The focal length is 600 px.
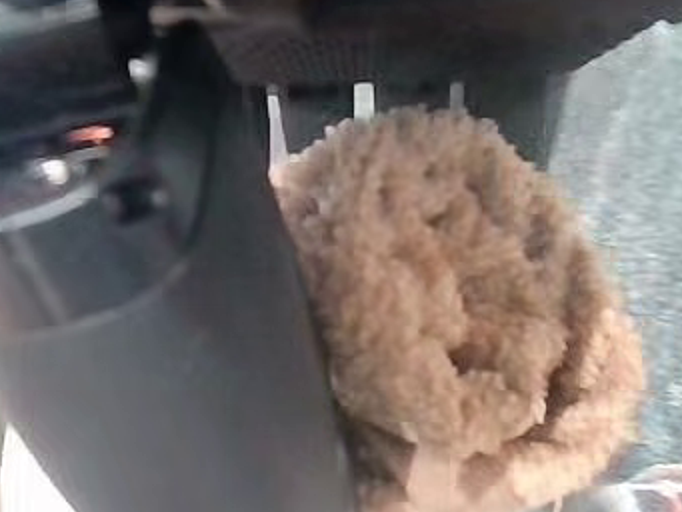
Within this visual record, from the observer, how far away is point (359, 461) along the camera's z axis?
0.097 metres

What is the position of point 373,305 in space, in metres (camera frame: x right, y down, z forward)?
(0.005, 0.007, 0.090)

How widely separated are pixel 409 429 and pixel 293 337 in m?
0.027

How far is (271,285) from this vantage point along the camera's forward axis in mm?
73

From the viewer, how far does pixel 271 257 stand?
2.88 inches

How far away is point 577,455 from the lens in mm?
97

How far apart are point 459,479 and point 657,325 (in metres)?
0.490

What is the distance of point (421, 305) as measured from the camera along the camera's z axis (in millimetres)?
92

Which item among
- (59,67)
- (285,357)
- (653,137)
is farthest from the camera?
(653,137)

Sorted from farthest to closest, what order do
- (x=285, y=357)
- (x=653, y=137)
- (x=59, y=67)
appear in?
(x=653, y=137)
(x=285, y=357)
(x=59, y=67)

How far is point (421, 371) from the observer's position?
9.0 cm

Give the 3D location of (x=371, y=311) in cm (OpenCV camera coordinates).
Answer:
(0.4, 0.8, 9.0)

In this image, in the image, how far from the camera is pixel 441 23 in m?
0.068

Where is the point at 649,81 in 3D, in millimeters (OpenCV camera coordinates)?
(264, -151, 510)

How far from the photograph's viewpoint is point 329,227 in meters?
0.090

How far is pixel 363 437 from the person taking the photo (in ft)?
0.314

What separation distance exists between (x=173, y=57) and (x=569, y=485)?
88mm

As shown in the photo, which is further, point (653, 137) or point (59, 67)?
point (653, 137)

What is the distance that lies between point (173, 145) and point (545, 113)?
6.2 centimetres

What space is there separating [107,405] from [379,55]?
5.3cm

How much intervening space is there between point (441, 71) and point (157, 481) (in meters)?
0.065

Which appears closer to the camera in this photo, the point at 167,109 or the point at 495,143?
the point at 167,109
